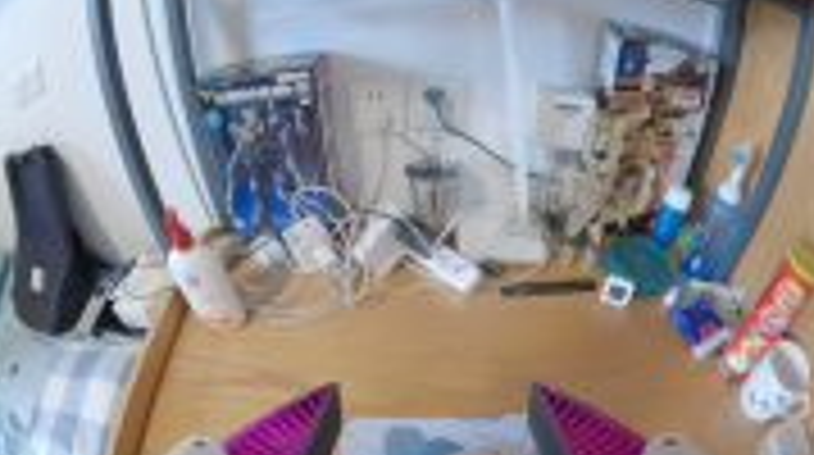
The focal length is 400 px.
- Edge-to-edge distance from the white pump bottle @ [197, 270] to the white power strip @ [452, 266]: 27 centimeters
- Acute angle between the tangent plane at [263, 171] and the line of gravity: 1 degree
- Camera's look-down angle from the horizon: 39 degrees
